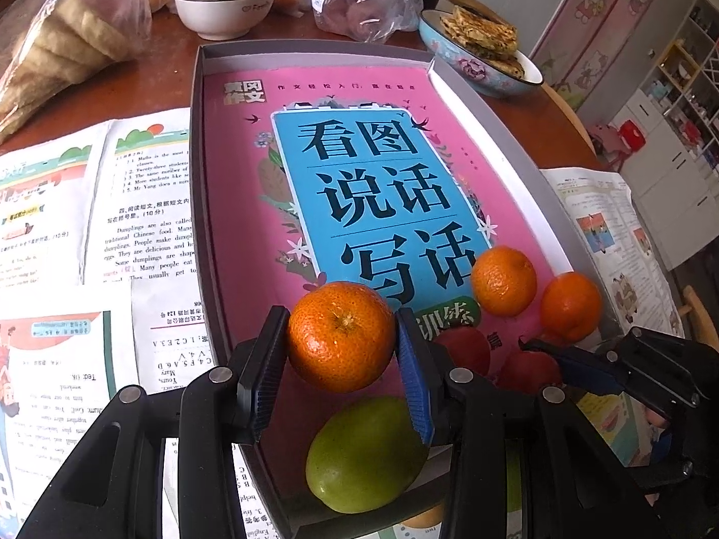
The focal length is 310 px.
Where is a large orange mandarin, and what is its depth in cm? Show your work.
Position in the image: (341, 327)
Edge pixels: (288, 336), (395, 336)
Span in the image = 395 - 288 = 107 px
Actual span ≈ 3.7 cm
Distance = focal length × actual span / span in the image = 310 × 3.7 / 107 = 10.7 cm
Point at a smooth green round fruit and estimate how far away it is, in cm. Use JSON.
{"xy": [366, 454], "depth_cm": 8.1}
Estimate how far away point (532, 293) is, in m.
0.14
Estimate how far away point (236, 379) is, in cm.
7.6
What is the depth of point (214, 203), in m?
0.16
